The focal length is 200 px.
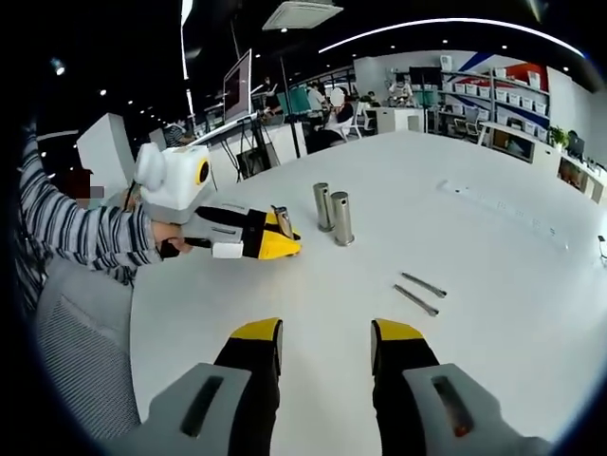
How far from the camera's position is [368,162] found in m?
0.483

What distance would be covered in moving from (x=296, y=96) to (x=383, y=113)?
2016 mm

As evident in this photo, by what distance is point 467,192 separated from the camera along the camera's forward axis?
301mm

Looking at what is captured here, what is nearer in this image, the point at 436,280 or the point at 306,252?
the point at 436,280

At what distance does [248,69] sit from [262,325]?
2.260ft

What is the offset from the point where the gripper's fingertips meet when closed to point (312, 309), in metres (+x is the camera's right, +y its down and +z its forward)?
(-0.007, 0.010, 0.055)

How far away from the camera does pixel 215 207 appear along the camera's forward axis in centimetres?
20.9

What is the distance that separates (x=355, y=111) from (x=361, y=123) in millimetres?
1051

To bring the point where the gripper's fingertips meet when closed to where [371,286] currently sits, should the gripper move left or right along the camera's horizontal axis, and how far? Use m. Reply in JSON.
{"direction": "right", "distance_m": 0.051}

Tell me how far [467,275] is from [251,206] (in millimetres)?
374

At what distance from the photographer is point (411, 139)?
68.5 cm

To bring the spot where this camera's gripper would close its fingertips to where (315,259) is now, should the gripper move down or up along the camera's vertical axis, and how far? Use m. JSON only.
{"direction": "up", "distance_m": 0.030}

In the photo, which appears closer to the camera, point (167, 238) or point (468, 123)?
point (167, 238)

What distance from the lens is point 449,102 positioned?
3.251 metres

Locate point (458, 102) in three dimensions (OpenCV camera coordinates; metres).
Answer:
(3.322, -3.037, 3.028)

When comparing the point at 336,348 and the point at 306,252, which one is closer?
the point at 336,348

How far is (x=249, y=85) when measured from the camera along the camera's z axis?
47.8cm

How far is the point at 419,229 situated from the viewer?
244 millimetres

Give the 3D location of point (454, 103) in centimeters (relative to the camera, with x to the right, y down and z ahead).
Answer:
(327.0, -304.9, 312.9)

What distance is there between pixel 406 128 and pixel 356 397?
3.712 m

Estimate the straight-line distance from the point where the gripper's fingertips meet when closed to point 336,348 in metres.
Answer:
0.039

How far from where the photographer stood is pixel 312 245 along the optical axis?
0.839ft

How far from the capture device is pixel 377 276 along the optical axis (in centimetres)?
19.7

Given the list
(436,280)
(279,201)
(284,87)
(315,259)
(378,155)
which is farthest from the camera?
(284,87)

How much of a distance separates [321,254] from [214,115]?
4.834 m

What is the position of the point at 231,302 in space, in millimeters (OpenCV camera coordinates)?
(-92, 77, 198)

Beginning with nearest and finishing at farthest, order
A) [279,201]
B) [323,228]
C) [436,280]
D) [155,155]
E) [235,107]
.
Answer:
1. [155,155]
2. [436,280]
3. [323,228]
4. [279,201]
5. [235,107]
